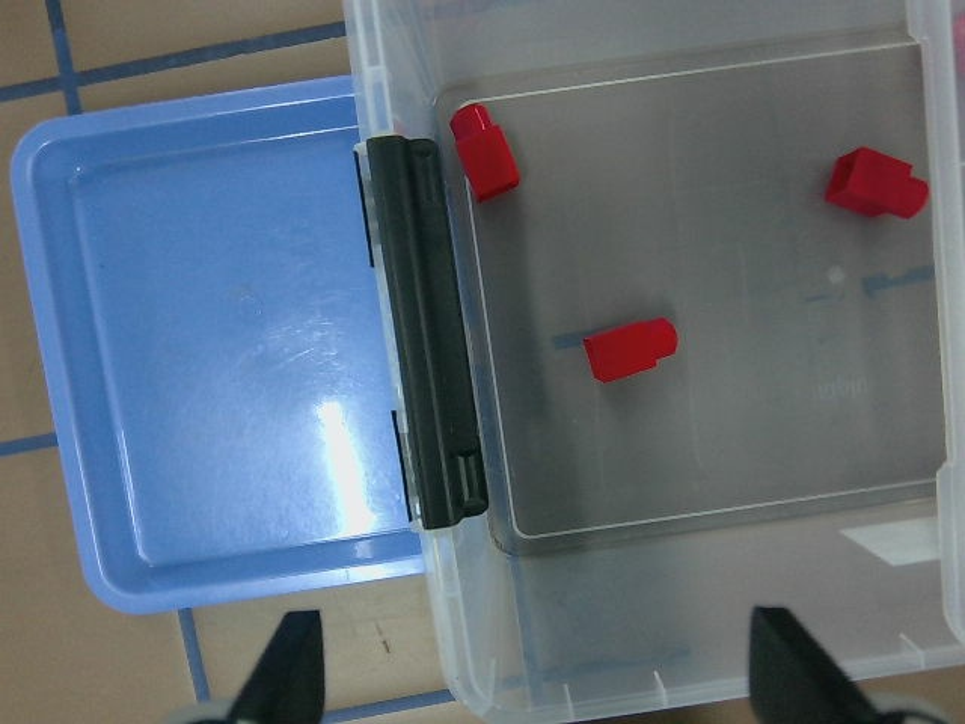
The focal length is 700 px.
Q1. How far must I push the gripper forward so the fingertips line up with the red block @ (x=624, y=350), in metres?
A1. 0.30

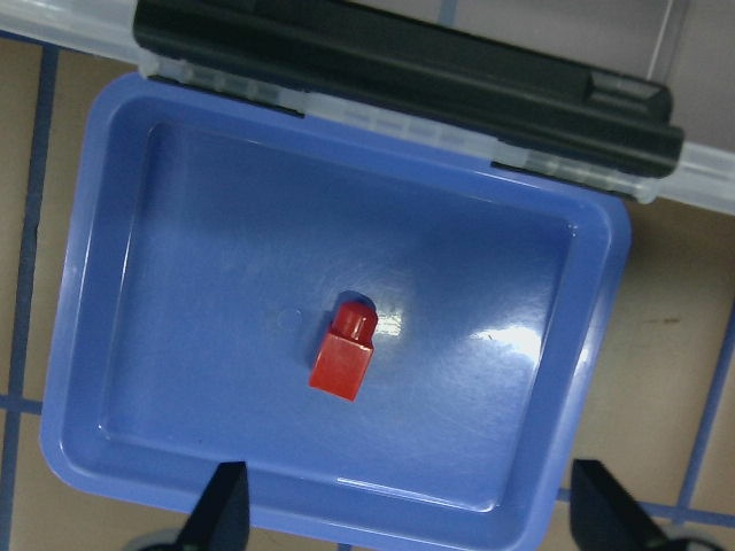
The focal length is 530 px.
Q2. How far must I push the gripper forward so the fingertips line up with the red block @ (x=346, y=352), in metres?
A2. 0.17

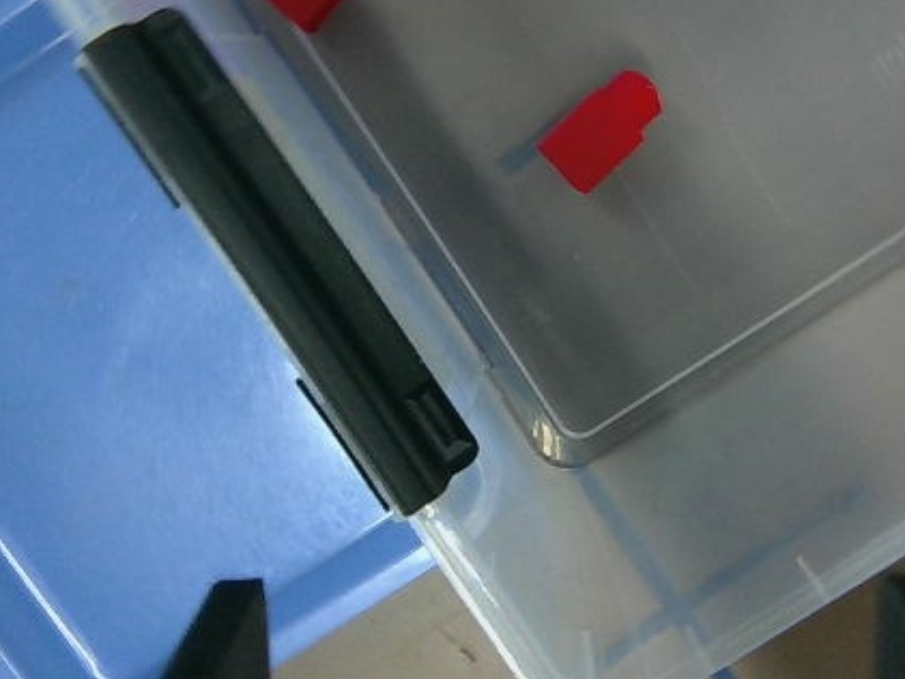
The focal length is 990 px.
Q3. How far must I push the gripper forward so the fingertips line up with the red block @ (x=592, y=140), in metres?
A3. 0.30

